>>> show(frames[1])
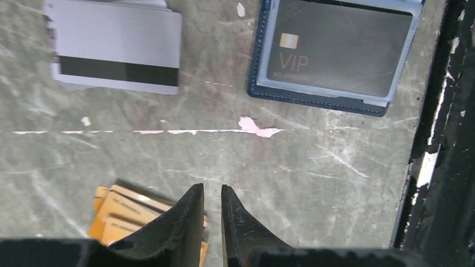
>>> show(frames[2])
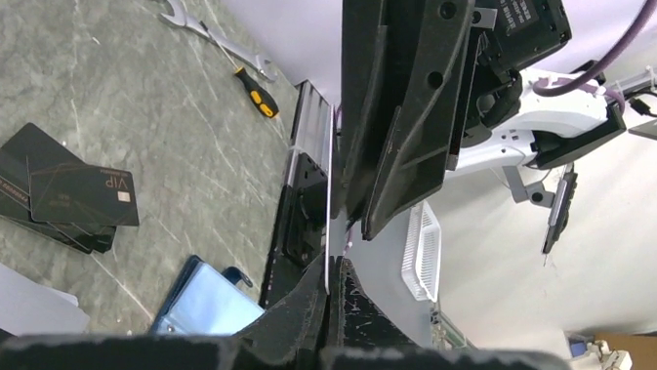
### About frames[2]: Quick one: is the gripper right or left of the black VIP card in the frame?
right

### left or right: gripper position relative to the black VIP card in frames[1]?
left

